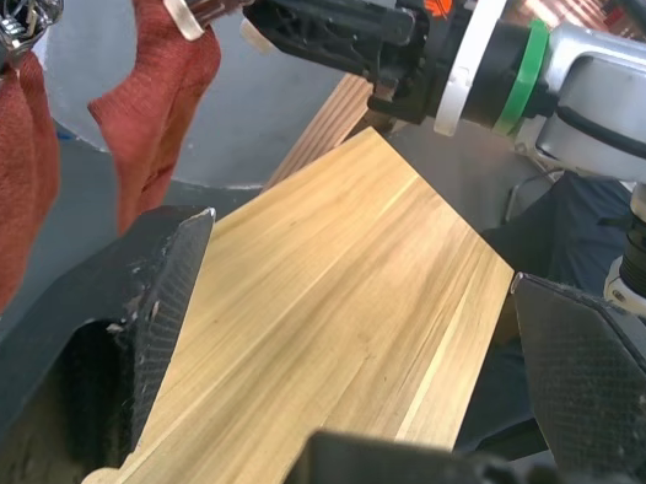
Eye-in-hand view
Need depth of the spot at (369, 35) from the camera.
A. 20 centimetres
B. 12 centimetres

A

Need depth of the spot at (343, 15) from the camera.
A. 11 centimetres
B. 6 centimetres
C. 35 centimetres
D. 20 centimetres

D

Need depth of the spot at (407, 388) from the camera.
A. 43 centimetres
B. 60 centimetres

A

